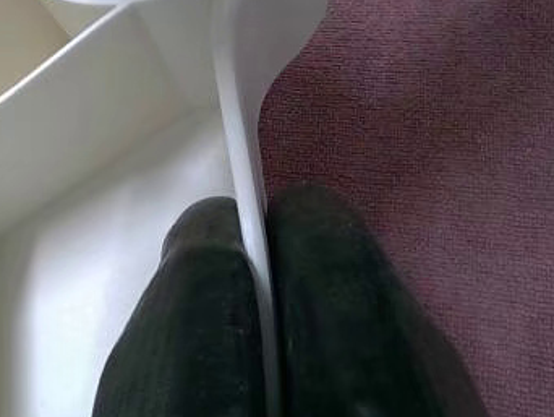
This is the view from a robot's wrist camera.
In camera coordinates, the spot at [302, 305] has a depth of 6.7 cm.
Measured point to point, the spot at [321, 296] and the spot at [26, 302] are 9.5 cm apart.
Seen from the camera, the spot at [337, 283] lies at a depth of 6.7 cm.
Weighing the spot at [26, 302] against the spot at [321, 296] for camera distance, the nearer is the spot at [321, 296].
